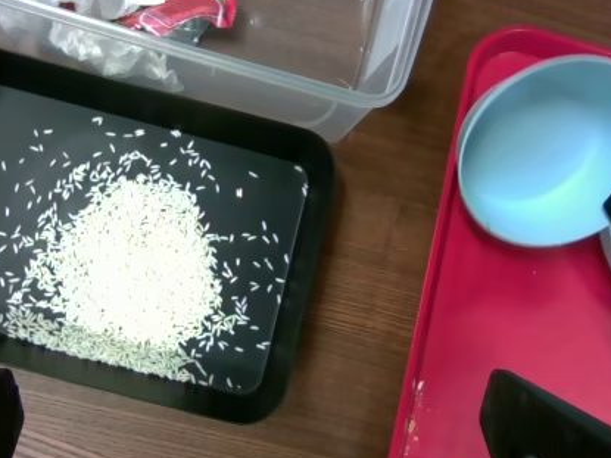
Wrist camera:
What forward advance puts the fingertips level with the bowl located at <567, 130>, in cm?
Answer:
~27.3 cm
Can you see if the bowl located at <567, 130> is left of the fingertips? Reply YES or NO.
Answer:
NO
